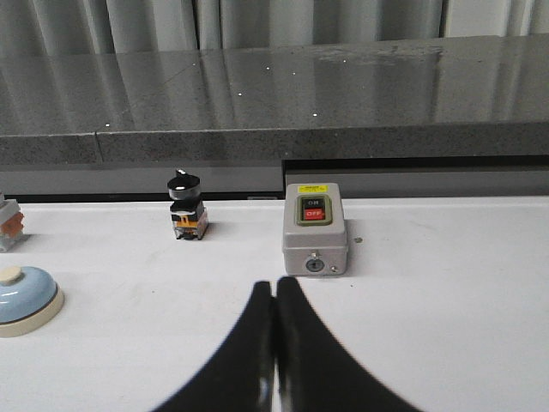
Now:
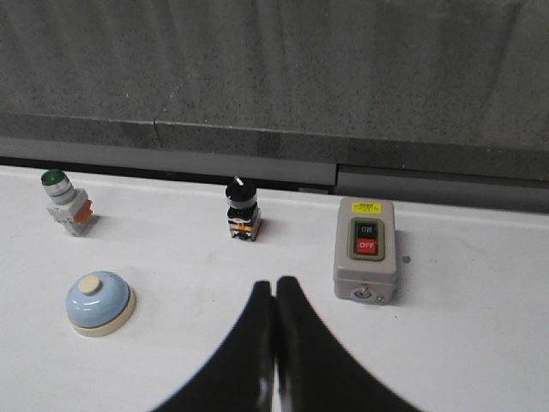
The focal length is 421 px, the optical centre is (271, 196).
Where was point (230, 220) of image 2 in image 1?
[173, 214]
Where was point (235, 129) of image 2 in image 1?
[178, 132]
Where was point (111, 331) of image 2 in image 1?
[30, 330]
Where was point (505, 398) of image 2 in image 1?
[477, 342]
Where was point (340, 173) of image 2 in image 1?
[287, 176]
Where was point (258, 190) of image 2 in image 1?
[206, 202]
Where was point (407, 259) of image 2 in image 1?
[359, 240]
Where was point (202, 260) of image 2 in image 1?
[143, 260]
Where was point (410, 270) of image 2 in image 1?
[363, 248]
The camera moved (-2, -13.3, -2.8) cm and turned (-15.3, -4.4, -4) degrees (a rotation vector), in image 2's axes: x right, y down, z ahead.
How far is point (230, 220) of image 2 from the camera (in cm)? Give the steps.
In image 1: (173, 214)
Lens distortion: small
With the camera's turn undone = (173, 214) rotated by (15.3, 4.4, 4) degrees = (208, 95)
Parallax in y = 95 - 220 = -125 px
Pixels from centre = 95 - 196 = -101 px
Depth = (focal length × move down - pixels from centre × move ahead) / parallax = (421 × (-13.3) - (-101) × (-2.8)) / (-125) = (-5599.3 - 282.8) / (-125) = -5882.1 / (-125) = 47.1 cm
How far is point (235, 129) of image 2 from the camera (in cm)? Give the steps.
In image 1: (178, 132)
Lens distortion: small
With the camera's turn undone = (178, 132) rotated by (15.3, 4.4, 4) degrees = (214, 5)
Parallax in y = 5 - 129 = -124 px
Pixels from centre = 5 - 196 = -191 px
Depth = (focal length × move down - pixels from centre × move ahead) / parallax = (421 × (-13.3) - (-191) × (-2.8)) / (-124) = (-5599.3 - 534.8) / (-124) = -6134.1 / (-124) = 49.5 cm
